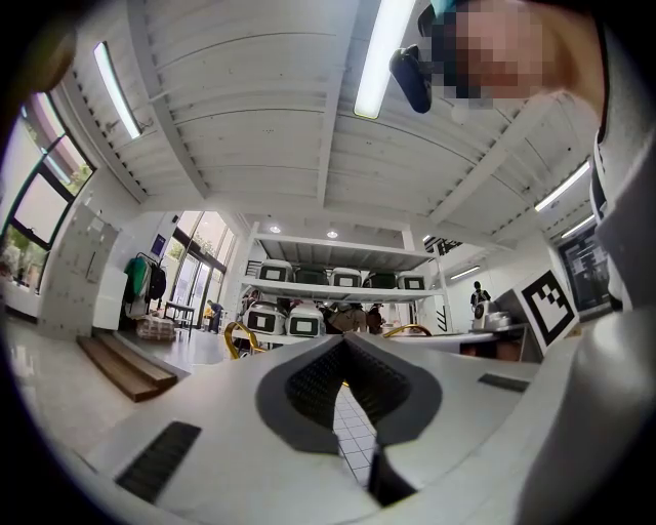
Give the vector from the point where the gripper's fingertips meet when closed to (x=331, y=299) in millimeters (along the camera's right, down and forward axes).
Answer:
(-59, 393, 1585)

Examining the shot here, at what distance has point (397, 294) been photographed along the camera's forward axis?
1.321 meters

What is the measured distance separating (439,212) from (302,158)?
87.40 inches

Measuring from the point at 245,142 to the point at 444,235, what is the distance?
333.2cm

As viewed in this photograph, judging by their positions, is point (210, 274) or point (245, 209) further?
point (210, 274)

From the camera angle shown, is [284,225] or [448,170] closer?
[448,170]

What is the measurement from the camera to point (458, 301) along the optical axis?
4785mm

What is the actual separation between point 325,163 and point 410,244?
167.8cm

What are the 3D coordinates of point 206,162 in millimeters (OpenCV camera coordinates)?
(-1698, -1282, 1468)

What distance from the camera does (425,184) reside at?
5.963 ft

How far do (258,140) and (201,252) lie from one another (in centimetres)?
406.7

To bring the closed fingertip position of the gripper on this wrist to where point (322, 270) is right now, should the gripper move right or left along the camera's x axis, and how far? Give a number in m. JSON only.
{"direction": "left", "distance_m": 0.137}

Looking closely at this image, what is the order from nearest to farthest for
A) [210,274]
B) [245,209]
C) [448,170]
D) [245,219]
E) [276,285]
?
1. [276,285]
2. [448,170]
3. [245,209]
4. [210,274]
5. [245,219]

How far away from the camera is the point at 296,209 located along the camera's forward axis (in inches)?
83.43

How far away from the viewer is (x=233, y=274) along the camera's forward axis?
4.796m

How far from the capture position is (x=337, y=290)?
124.9cm

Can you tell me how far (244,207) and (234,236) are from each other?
14.187ft

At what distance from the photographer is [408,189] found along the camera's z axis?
194.5cm

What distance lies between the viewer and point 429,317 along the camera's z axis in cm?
170.2

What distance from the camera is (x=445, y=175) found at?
163.3 cm

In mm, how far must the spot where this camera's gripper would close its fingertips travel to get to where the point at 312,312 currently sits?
1214

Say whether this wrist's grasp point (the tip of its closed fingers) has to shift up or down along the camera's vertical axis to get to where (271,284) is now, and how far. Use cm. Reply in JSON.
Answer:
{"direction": "down", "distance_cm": 14.0}

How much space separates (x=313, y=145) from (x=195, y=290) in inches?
186.79

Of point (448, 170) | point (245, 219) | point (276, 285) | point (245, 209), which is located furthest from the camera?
point (245, 219)

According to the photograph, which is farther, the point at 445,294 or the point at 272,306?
the point at 445,294

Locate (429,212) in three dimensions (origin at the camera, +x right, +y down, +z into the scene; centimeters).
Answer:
(159.6, -80.9, 234.3)

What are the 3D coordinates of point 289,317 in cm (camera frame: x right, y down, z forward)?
(-38.6, 47.5, 120.6)
